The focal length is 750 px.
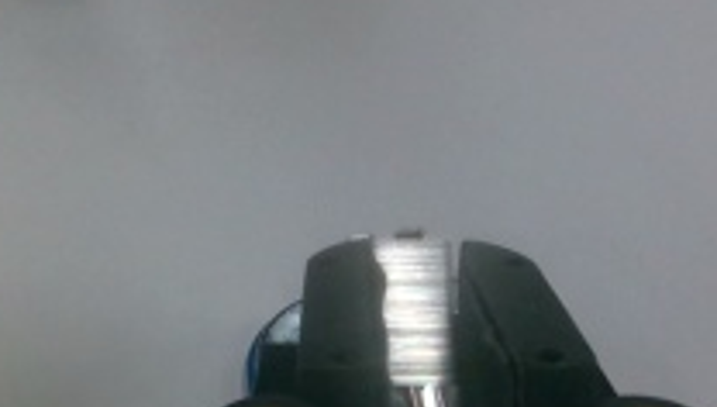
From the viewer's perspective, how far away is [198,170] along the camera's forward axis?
19.6 centimetres

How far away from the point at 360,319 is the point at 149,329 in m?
0.097

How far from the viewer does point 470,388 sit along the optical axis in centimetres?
8.6

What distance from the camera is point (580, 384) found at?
0.075 m

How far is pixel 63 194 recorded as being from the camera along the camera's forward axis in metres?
0.190

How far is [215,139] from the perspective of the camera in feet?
0.664

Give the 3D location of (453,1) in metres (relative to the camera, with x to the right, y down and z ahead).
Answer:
(0.030, -0.063, 0.240)

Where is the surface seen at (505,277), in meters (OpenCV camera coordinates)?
(0.018, 0.009, 0.094)

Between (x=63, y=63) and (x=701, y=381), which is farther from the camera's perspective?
(x=63, y=63)

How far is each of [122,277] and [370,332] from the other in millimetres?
110

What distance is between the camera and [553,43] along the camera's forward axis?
0.750 feet

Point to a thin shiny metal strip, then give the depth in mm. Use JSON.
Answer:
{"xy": [411, 305], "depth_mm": 96}

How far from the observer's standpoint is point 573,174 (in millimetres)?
197

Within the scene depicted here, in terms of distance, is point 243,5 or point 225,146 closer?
point 225,146

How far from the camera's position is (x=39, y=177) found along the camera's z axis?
0.634ft

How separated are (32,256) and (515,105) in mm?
133

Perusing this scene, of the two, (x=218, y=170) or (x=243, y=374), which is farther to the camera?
(x=218, y=170)

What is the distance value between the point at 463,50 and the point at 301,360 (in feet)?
0.542
